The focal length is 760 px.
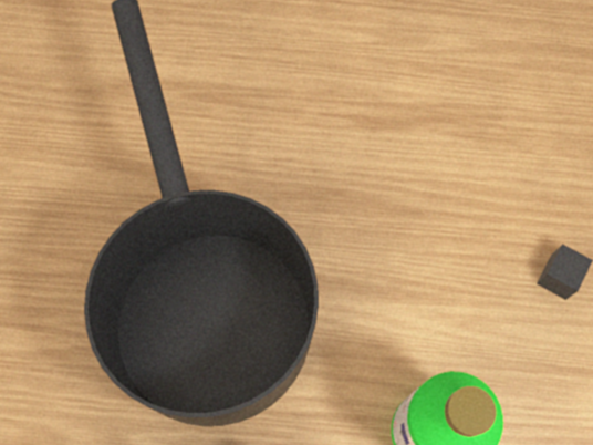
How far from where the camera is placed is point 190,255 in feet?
2.17

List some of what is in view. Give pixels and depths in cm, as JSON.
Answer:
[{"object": "pot", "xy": [196, 282], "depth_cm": 65.2}, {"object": "block", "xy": [564, 271], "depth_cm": 63.1}, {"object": "bottle", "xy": [447, 423], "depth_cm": 48.7}]

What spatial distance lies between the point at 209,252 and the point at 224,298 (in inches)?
1.68

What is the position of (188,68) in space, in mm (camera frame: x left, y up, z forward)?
(104, 148, 729)

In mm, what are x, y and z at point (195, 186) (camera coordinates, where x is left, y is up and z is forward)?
(91, 32, 687)

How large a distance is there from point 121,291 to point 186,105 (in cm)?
19.1

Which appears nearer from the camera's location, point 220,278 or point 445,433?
point 445,433

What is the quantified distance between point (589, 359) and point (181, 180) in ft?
1.21

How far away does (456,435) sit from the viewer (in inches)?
19.16

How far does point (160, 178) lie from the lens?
23.09 inches

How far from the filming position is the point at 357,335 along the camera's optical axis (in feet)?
2.10

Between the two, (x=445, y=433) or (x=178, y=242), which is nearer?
(x=445, y=433)

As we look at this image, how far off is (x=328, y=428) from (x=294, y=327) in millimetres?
87

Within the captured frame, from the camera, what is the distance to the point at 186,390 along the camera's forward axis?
2.036 ft

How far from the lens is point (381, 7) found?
756 millimetres

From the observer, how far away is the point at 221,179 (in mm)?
690

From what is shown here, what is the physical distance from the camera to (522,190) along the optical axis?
0.69m
